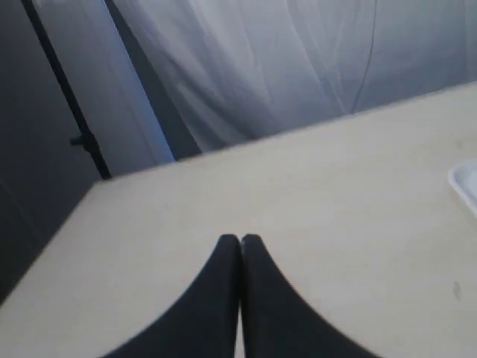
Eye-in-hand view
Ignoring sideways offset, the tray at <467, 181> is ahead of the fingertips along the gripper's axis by 29 centimetres.
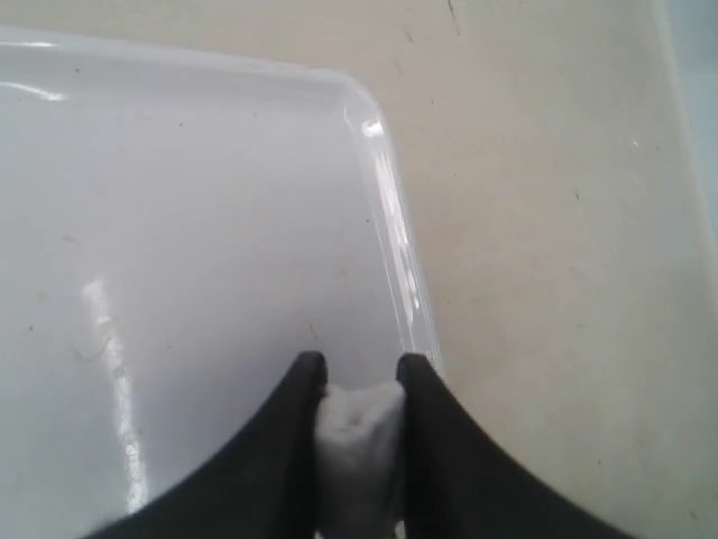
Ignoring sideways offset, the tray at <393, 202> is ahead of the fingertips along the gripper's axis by 17 centimetres.
